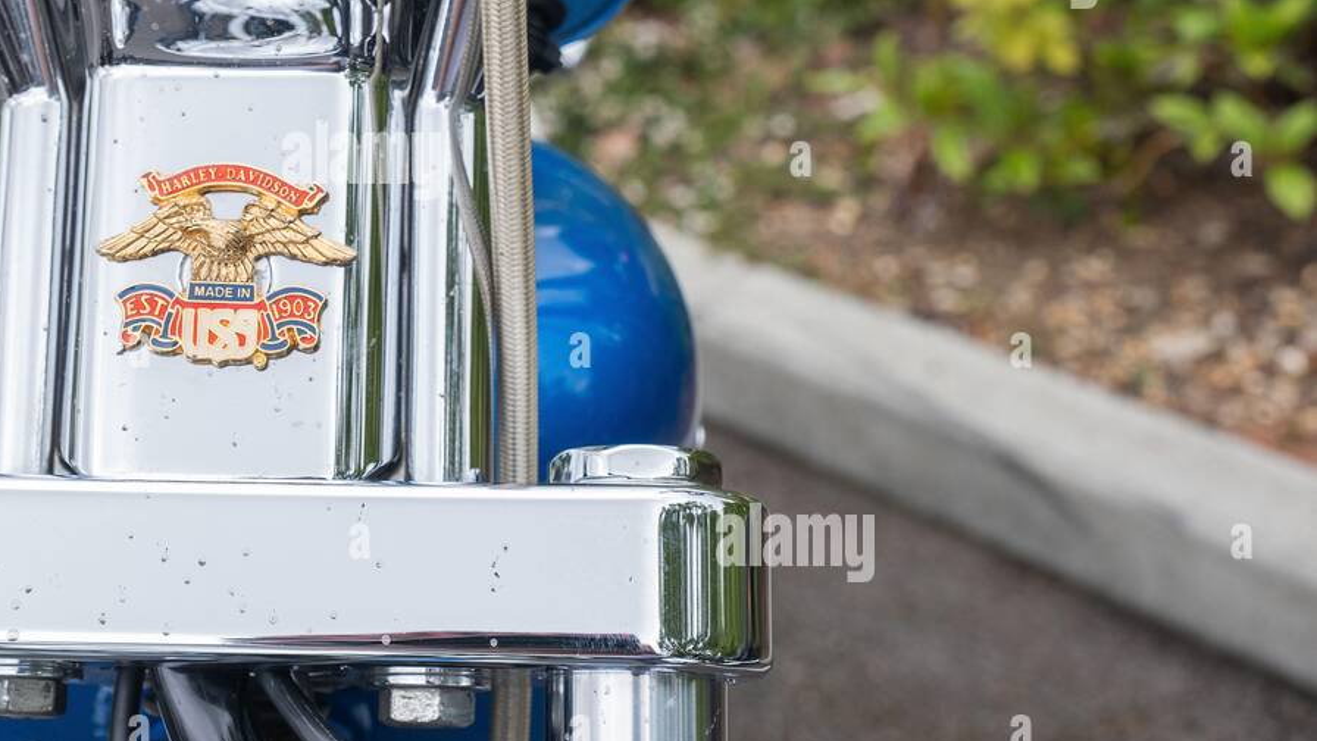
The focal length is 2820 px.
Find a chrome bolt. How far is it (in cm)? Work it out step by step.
Pixel: (637, 466)
Edges: (547, 466), (719, 466)
Size in pixels = 719 - 547 = 172 px
Real size ≈ 4.0 cm
Depth = focal length · real size / size in pixels = 2820 · 4.0 / 172 = 65.6 cm
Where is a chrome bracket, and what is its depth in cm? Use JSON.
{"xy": [222, 574], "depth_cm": 61.7}
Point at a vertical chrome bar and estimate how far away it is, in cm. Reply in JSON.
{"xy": [18, 169], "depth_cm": 71.6}
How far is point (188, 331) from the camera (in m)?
0.679
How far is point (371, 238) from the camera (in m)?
0.698
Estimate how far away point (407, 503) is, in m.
0.618
